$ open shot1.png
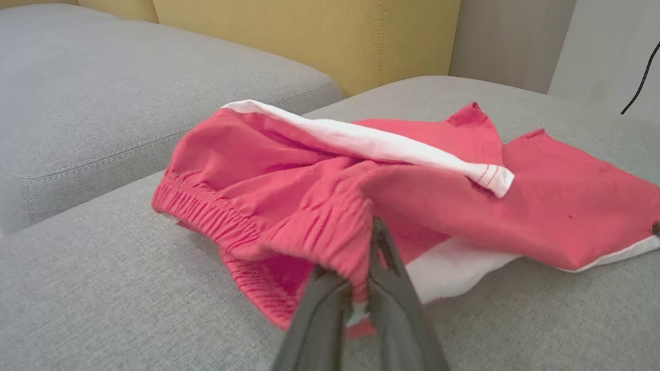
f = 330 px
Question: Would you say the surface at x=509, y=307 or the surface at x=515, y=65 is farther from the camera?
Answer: surface at x=515, y=65

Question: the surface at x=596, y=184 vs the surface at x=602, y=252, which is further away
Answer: surface at x=596, y=184

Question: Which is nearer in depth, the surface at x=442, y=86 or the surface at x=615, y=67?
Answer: surface at x=442, y=86

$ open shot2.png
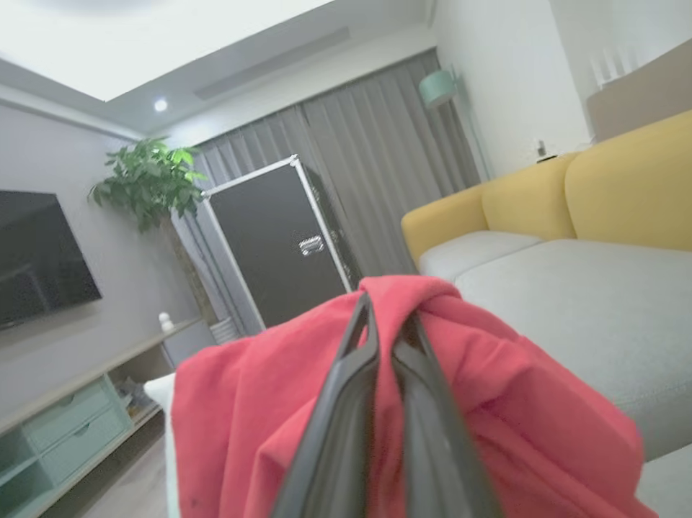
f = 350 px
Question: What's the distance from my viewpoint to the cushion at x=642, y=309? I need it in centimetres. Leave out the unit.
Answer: 60.6

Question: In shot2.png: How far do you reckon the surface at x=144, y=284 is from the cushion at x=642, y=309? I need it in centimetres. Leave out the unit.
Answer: 304.6

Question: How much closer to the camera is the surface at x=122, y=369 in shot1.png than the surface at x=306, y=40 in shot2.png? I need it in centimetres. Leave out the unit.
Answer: 290.6

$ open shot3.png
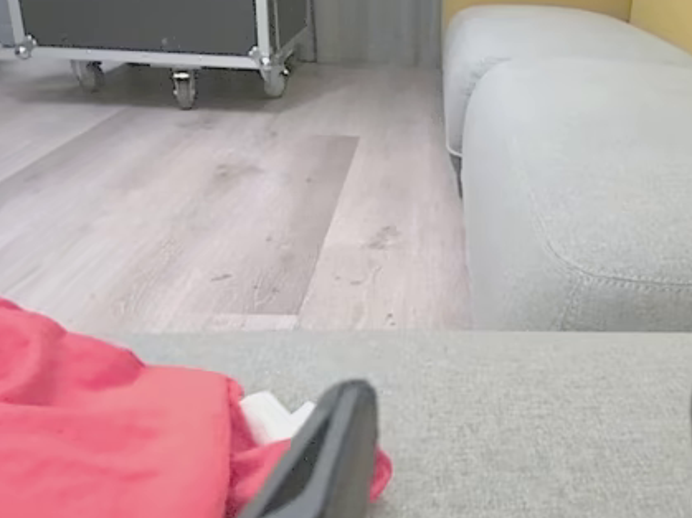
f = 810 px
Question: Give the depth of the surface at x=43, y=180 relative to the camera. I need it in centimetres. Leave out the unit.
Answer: 194.5

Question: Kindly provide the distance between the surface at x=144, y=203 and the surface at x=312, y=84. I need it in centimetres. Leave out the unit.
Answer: 139.6

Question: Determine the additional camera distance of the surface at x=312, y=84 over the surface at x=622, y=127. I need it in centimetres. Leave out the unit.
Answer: 213.8

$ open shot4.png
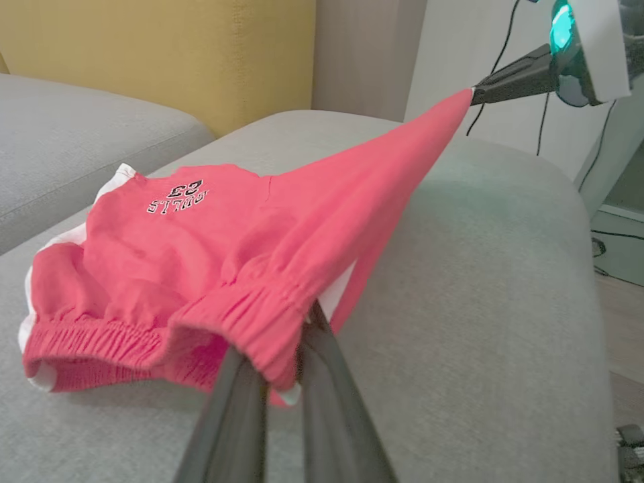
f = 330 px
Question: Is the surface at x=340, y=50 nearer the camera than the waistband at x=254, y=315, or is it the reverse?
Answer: waistband at x=254, y=315

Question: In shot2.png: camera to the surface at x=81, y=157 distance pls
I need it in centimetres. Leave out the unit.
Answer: 274.6

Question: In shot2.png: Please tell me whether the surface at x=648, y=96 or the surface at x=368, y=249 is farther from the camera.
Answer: surface at x=368, y=249

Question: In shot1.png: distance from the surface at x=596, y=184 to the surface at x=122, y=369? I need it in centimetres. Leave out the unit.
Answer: 30.5

